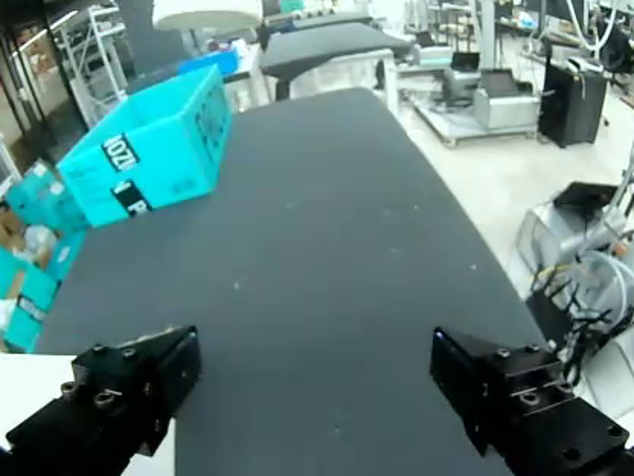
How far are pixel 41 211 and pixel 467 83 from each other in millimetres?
3101

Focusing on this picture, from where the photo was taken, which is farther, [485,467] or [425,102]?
[425,102]

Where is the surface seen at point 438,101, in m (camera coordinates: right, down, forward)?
(0.938, -1.039, 2.202)

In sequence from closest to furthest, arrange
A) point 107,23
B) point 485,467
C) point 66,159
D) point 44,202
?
point 485,467
point 66,159
point 44,202
point 107,23

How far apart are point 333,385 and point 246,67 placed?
154.5 centimetres

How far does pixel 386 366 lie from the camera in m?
0.281

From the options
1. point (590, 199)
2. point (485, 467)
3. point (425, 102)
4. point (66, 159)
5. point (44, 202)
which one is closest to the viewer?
point (485, 467)

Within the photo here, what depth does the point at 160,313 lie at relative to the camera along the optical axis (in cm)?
37.2

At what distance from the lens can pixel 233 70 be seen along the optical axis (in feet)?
4.706

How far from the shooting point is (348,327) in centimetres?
32.0

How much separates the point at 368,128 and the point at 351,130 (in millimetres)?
35

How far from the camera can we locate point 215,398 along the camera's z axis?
282 mm

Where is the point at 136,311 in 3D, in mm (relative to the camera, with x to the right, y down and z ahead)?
(-242, 103, 379)

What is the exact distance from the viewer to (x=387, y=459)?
21.7 cm

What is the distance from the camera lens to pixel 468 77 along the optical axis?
6.451ft

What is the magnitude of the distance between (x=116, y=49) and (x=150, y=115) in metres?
3.371

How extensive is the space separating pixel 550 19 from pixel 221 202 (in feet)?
8.101

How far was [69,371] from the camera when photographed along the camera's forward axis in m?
0.309

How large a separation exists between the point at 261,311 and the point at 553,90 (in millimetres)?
2246

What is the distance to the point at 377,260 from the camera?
0.376 meters

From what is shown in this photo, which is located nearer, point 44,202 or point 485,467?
point 485,467

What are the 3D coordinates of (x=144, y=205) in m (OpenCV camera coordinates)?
(-0.323, -0.058, 0.539)

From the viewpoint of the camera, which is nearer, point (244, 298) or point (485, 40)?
point (244, 298)
